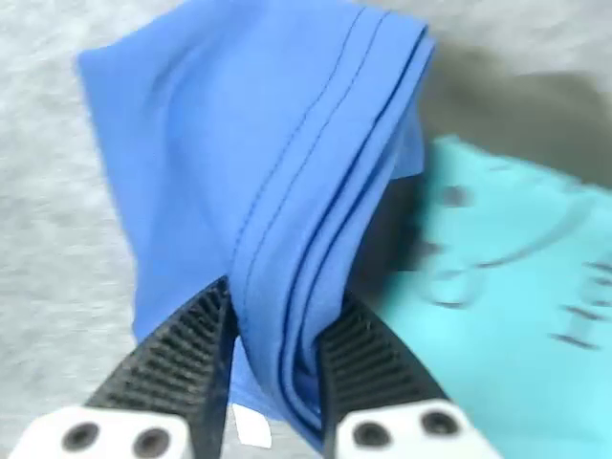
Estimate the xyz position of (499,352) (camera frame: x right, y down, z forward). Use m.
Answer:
(0.087, 0.056, 0.191)

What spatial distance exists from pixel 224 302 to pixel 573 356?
0.17 metres

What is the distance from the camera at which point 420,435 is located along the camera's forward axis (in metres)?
0.07

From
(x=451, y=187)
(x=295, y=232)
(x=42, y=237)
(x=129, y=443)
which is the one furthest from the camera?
(x=42, y=237)

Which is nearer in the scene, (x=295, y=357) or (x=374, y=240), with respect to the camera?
(x=295, y=357)

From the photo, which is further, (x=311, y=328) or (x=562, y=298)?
(x=562, y=298)

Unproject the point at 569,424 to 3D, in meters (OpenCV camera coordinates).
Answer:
(0.121, 0.090, 0.194)

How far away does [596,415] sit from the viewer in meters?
0.20

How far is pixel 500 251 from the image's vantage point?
187mm

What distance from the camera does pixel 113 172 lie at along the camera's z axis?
187mm

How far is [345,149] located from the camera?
107 millimetres

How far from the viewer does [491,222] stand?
7.32 inches

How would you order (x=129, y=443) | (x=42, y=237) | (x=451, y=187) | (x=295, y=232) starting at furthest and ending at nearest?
(x=42, y=237)
(x=451, y=187)
(x=295, y=232)
(x=129, y=443)

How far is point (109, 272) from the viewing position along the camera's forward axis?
0.23 m

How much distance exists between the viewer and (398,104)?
108 millimetres

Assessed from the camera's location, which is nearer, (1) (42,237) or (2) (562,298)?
(2) (562,298)

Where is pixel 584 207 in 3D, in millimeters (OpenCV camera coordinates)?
(120, -7, 185)

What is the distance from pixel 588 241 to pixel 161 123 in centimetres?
18.4

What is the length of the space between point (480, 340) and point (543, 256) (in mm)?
45

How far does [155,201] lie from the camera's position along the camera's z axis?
17.7 centimetres

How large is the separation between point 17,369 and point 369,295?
0.20 meters

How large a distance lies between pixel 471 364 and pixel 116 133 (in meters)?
0.18

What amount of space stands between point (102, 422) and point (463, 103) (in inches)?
7.54
